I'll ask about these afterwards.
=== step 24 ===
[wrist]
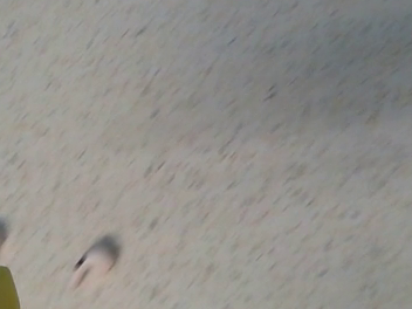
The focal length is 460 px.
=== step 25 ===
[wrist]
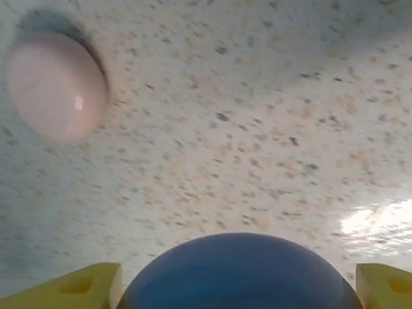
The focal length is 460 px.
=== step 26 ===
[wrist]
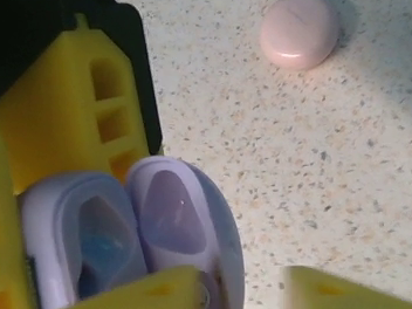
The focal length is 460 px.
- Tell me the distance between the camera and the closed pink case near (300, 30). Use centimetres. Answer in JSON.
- {"answer_cm": 25.9}
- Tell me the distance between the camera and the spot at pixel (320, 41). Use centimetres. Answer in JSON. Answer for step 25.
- {"answer_cm": 14.4}
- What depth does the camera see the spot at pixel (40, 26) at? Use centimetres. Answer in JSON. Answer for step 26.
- {"answer_cm": 10.0}
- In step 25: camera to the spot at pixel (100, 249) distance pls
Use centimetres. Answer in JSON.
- {"answer_cm": 25.8}
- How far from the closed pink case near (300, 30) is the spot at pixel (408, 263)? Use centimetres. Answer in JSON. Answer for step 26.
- {"answer_cm": 13.9}
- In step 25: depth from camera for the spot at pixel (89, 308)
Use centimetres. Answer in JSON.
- {"answer_cm": 7.6}
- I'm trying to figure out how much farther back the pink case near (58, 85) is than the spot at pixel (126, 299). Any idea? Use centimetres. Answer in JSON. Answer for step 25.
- {"answer_cm": 10.2}
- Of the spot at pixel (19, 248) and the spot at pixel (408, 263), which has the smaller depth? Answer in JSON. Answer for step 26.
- {"answer": "spot at pixel (19, 248)"}
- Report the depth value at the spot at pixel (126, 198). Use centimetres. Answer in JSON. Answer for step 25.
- {"answer_cm": 22.7}
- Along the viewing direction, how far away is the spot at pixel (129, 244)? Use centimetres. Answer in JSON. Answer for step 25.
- {"answer_cm": 24.2}
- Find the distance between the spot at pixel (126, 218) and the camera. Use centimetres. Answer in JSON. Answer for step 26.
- {"answer_cm": 9.7}
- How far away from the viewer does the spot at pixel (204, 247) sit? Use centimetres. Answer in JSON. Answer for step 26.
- {"answer_cm": 9.6}
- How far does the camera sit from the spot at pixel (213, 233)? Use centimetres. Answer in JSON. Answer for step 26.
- {"answer_cm": 9.4}
